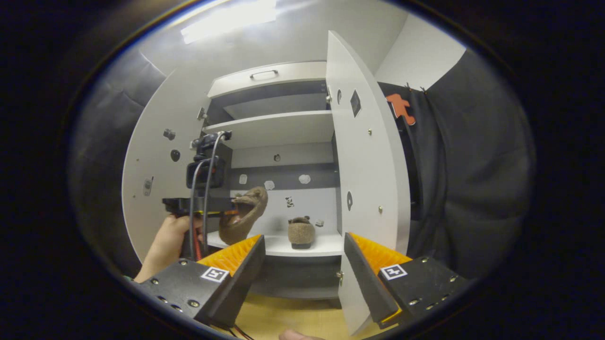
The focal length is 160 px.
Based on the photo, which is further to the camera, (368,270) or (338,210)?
(338,210)

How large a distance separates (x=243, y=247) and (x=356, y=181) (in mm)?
192

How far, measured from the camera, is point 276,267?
53.6 cm

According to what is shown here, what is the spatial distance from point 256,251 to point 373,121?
0.190 meters

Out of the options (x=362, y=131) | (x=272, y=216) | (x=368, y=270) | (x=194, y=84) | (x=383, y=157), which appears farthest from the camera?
(x=272, y=216)

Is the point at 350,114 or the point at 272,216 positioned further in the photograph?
the point at 272,216

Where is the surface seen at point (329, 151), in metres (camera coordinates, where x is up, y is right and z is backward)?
(0.114, 0.121, -0.682)

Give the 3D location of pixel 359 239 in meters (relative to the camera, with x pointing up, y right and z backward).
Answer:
(-0.070, 0.053, -0.123)

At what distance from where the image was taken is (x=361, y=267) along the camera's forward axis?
0.281 ft

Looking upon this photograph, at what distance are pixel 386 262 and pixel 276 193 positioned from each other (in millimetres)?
618

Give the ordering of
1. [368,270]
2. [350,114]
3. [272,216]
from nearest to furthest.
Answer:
[368,270] → [350,114] → [272,216]

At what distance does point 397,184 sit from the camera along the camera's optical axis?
0.112m

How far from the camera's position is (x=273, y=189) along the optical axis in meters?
0.674

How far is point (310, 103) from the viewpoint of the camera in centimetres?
61.3

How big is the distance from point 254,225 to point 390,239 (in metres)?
0.647

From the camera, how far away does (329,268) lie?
50.5cm

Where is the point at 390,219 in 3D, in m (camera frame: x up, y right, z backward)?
(-0.048, 0.081, -0.118)

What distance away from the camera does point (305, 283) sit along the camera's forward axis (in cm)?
40.5

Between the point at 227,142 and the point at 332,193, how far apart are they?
548 mm

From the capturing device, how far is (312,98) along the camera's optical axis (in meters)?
0.577

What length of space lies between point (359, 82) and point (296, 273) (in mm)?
680

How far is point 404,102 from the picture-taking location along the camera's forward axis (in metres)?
0.758

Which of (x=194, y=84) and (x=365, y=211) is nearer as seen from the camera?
(x=365, y=211)
